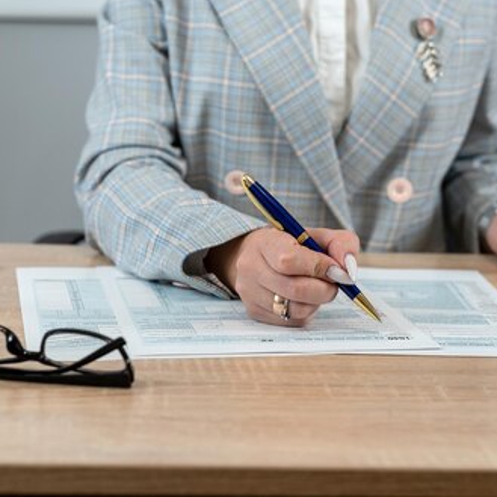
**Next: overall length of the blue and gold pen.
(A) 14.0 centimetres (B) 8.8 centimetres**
A

